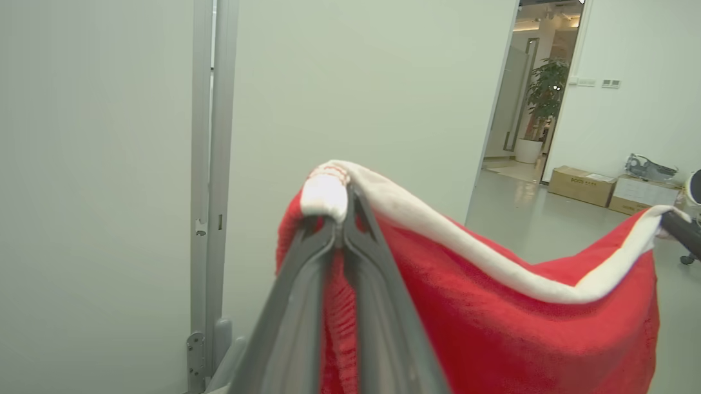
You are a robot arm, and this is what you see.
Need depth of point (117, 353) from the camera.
21.4 inches
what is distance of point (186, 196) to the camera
22.1 inches
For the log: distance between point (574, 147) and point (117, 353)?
152.6 inches
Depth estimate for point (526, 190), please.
129.3 inches
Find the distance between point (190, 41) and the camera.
19.4 inches
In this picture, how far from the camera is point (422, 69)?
33.9 inches
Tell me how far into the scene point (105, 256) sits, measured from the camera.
19.4 inches
